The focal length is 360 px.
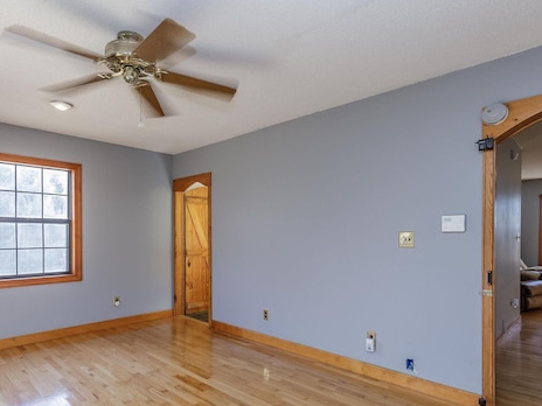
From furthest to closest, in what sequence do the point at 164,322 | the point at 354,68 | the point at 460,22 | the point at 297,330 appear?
the point at 164,322 > the point at 297,330 > the point at 354,68 > the point at 460,22

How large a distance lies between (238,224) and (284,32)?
110 inches

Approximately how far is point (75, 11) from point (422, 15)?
200cm

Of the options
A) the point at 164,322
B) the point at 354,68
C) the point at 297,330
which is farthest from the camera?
the point at 164,322

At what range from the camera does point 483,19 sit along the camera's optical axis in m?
2.28

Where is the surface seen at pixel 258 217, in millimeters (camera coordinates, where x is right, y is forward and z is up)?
(-167, 4429, -185)

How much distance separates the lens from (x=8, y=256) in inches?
158

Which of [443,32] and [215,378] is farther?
[215,378]

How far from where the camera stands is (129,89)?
302cm

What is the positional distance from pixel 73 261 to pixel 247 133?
2.86 m

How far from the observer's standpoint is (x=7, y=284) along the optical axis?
3859mm

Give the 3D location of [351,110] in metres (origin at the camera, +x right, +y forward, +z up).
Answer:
(0.77, 3.61, 0.91)

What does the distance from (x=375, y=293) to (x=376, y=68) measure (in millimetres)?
1950

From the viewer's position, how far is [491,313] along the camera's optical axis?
109 inches

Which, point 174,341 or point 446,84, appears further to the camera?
point 174,341

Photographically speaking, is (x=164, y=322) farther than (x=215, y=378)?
Yes

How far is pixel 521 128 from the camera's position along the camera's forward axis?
2821 mm

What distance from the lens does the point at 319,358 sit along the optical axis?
12.1 feet

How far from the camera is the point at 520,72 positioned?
2.75 meters

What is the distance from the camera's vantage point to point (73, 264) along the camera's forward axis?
4484mm

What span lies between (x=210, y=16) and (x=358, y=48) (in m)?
1.05

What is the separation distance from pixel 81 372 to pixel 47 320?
4.54 ft

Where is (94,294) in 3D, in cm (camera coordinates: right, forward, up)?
(-242, 462, -125)
